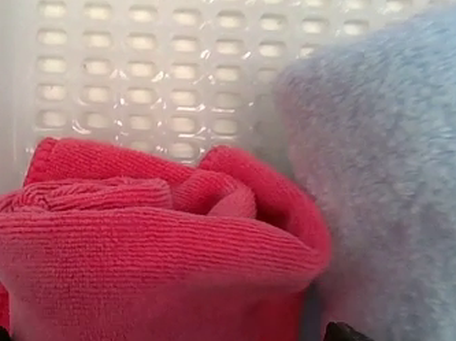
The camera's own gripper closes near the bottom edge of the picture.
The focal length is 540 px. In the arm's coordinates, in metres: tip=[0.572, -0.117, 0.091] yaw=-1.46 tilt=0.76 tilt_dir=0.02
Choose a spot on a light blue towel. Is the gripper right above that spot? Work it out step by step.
Light blue towel: at (445, 132)
Going straight down, the gripper lands at: (168, 330)
Offset right in the image ≈ 0.064 m
Offset up in the image ≈ 0.052 m
Image right, in the arm's axes = (cos(yaw), sin(yaw)) = (cos(-1.46), sin(-1.46)) = (0.111, -0.994)
Image up, in the arm's axes = (-sin(yaw), cos(yaw)) = (0.994, 0.111)
Move = offset right · image right + offset up · image up = 0.064 · (0.111, -0.994) + 0.052 · (0.994, 0.111) = (0.059, -0.058) m
Goal = tip + move = (0.572, -0.117) + (0.059, -0.058) = (0.631, -0.175) m
Distance to move = √(0.059² + (-0.058)²) = 0.083 m
Lined up (within 0.02 m)? 0.083 ≥ 0.02, so no
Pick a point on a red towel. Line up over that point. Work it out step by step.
Red towel: at (154, 273)
Going straight down, the gripper lands at: (168, 330)
Offset right in the image ≈ -0.005 m
Offset up in the image ≈ 0.020 m
Image right, in the arm's axes = (cos(yaw), sin(yaw)) = (cos(-1.46), sin(-1.46)) = (0.111, -0.994)
Image up, in the arm's axes = (-sin(yaw), cos(yaw)) = (0.994, 0.111)
Move = offset right · image right + offset up · image up = -0.005 · (0.111, -0.994) + 0.020 · (0.994, 0.111) = (0.019, 0.007) m
Goal = tip + move = (0.572, -0.117) + (0.019, 0.007) = (0.591, -0.110) m
Distance to move = √(0.019² + 0.007²) = 0.02025 m
Lined up already (within 0.02 m)? 0.02025 ≥ 0.02, so no
